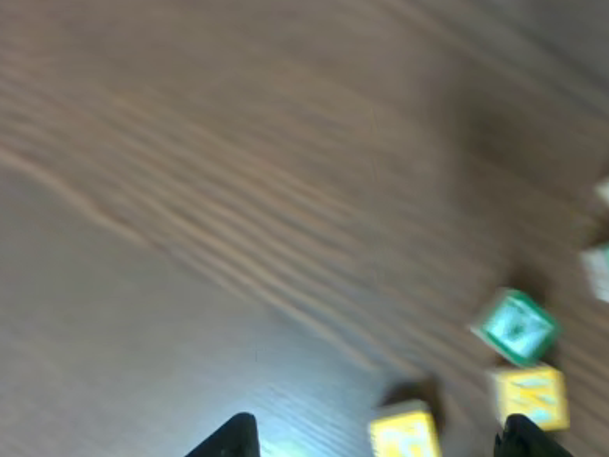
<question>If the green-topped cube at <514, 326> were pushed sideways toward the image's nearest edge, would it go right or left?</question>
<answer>right</answer>
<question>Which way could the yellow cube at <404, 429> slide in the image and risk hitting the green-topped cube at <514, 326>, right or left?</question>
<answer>right</answer>
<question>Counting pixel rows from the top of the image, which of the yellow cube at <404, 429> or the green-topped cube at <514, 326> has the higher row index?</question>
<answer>the yellow cube</answer>
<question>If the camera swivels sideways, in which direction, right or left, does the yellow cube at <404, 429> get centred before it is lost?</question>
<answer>right</answer>
